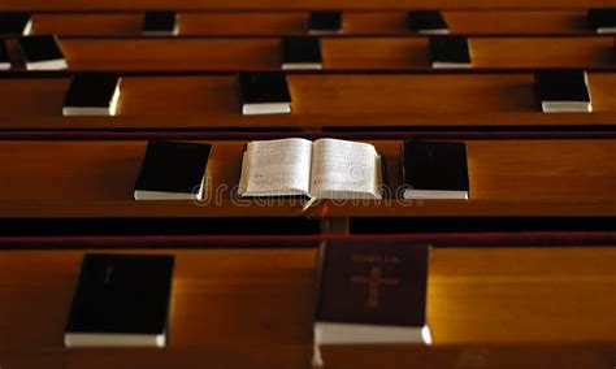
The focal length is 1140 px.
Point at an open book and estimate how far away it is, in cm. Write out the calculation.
Pixel: (311, 169)
Edge pixels: (242, 168), (381, 170)
Apparent size = √((381 - 242)² + (170 - 168)²) = 139 px
Real size ≈ 24.1 cm
Depth = focal length × real size / apparent size = 1140 × 24.1 / 139 = 197.7 cm
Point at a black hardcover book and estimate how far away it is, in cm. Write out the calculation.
Pixel: (121, 300)
Edge pixels: (64, 337), (173, 263)
Apparent size = √((173 - 64)² + (337 - 263)²) = 132 px
Real size ≈ 19.0 cm
Depth = focal length × real size / apparent size = 1140 × 19.0 / 132 = 164.1 cm
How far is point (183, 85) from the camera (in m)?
2.341
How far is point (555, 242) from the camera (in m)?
1.747
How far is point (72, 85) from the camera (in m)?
2.270
